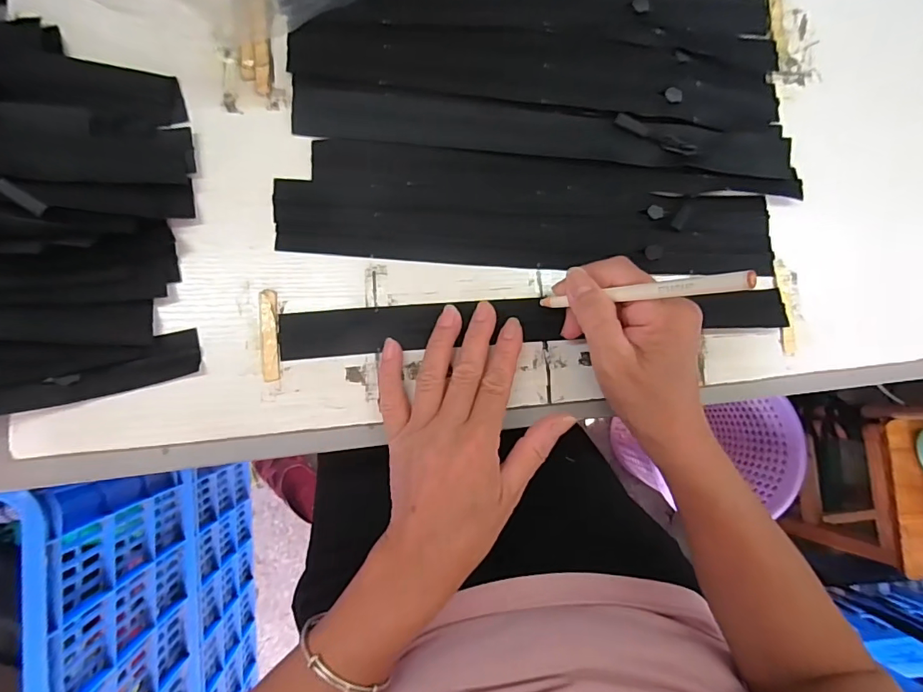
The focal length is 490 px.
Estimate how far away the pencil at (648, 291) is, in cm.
28.1
